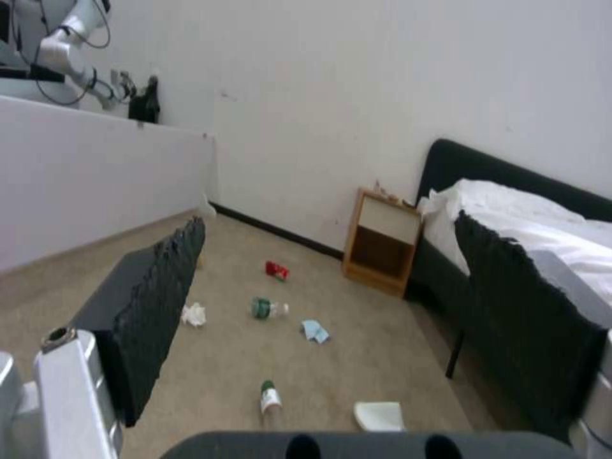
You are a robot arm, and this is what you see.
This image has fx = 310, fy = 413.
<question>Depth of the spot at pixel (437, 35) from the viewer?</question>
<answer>205.5 centimetres</answer>
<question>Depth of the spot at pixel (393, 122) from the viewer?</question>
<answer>214.8 centimetres</answer>
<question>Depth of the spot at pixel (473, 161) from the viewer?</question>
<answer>208.3 centimetres</answer>
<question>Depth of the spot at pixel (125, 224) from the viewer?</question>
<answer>145.3 centimetres</answer>
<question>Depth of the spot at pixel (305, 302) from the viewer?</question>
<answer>149.1 centimetres</answer>
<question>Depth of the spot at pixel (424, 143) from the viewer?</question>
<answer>214.8 centimetres</answer>
